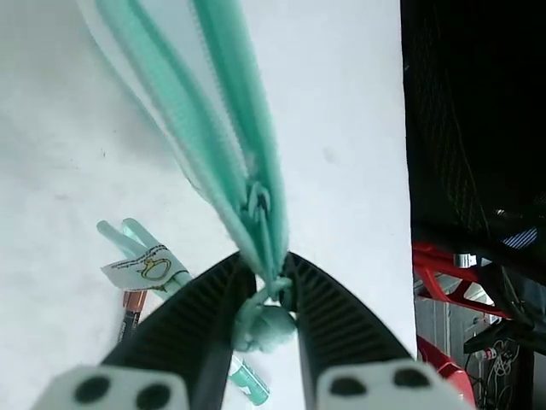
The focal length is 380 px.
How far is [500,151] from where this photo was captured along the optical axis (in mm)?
548

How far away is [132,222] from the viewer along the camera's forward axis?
29.7 cm

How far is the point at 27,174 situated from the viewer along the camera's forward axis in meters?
0.258

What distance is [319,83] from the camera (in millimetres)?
379

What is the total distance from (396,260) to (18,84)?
1.326 ft

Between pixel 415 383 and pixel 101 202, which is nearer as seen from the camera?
pixel 415 383

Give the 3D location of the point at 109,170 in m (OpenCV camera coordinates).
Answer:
(-0.128, -0.026, 0.285)

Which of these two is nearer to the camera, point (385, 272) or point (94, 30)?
point (94, 30)

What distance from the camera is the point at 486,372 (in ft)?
6.001

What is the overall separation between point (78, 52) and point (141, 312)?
0.647 ft

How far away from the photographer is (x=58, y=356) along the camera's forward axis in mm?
279

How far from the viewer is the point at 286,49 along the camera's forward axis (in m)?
0.355

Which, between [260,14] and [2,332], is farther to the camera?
[260,14]

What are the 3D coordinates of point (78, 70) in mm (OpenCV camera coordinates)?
(-141, -93, 266)

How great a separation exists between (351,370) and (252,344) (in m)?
0.045

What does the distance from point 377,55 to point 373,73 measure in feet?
0.062

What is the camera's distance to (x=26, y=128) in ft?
0.834
